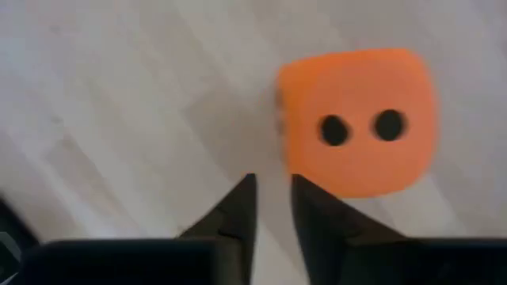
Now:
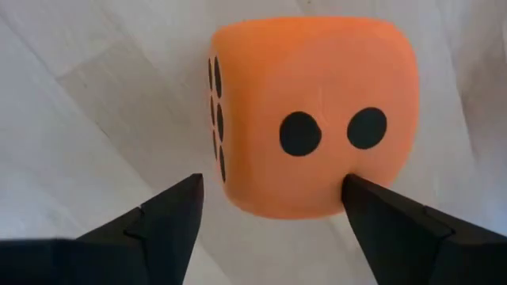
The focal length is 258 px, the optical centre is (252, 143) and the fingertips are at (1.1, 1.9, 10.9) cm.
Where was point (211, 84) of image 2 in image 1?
[276, 106]
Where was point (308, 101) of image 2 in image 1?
[337, 107]
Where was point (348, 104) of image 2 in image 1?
[369, 107]
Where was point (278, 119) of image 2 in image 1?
[316, 121]
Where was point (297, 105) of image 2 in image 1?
[329, 110]
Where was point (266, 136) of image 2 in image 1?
[308, 133]
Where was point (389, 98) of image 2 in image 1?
[404, 102]
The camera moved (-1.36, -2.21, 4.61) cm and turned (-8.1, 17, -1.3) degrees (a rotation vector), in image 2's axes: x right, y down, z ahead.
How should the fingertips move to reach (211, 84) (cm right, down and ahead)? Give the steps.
In image 1: (276, 106)
Lens distortion: small, but the parallax is too slight for a reliable depth
Depth by eye ≈ 13.1 cm
Right of the camera = (x - centre x) × depth / focal length = (211 - 252) × 13.1 / 258 = -2.1 cm
Down from the camera = (y - centre y) × depth / focal length = (84 - 143) × 13.1 / 258 = -3.0 cm
From the fingertips = (right, down, depth) - fingertips = (-2.1, -3.0, 13.1) - (1.1, 1.9, 10.9) = (-3.2, -4.9, 2.2) cm
Is that point where the fingertips would close? no
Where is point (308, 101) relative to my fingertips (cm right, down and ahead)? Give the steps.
In image 1: (337, 107)
Lens distortion: small
Corrected for the turn = (337, 107) rotated by (8.1, -17, 1.3) degrees = (260, 73)
Parallax in x = 260 - 308 = -48 px
Pixels from centre = 260 - 252 = 8 px
Depth = (focal length × move right - pixels from centre × move ahead) / parallax = (258 × (-1.36) - 8 × 4.61) / (-48) = (-350.88 - 36.88) / (-48) = -387.76 / (-48) = 8.1 cm
Right of the camera = (x - centre x) × depth / focal length = (308 - 252) × 8.1 / 258 = 1.8 cm
Down from the camera = (y - centre y) × depth / focal length = (101 - 143) × 8.1 / 258 = -1.3 cm
From the fingertips = (right, down, depth) - fingertips = (1.8, -1.3, 8.1) - (1.1, 1.9, 10.9) = (0.7, -3.2, -2.8) cm
Is that point where the fingertips would close? no
